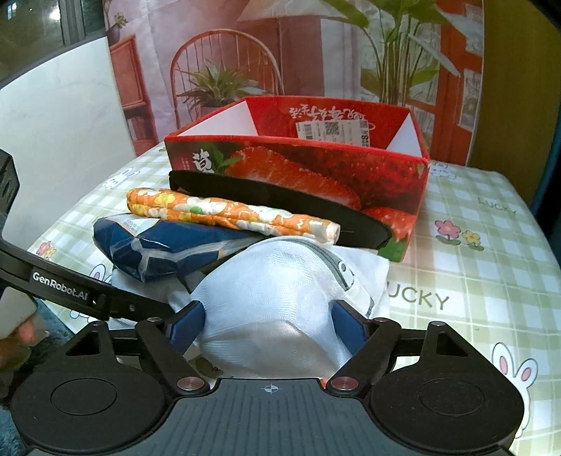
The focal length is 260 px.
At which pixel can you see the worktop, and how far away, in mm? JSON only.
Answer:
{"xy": [491, 245], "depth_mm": 276}

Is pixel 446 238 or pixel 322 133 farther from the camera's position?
pixel 322 133

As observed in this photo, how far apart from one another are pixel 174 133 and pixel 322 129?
0.258 metres

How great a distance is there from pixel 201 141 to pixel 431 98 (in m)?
0.542

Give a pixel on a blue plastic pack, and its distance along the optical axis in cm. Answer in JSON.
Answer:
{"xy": [158, 252], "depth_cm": 17.7}

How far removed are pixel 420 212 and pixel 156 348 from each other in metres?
0.390

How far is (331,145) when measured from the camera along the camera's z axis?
22.5cm

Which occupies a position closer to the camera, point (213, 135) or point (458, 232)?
point (213, 135)

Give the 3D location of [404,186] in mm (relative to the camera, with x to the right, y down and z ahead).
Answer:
(128, -54, 217)

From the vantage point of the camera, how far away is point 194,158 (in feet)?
0.993

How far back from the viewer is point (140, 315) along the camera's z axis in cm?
15.9

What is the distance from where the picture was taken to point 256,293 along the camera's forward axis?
0.126 meters

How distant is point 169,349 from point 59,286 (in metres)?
0.104

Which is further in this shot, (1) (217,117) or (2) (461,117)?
(2) (461,117)

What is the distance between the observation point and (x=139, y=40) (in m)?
0.648

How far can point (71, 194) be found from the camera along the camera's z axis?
3.300 ft

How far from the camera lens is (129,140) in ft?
3.385

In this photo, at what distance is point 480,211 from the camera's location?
0.335 m

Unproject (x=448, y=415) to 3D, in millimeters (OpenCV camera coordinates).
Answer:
(39, 37, 37)
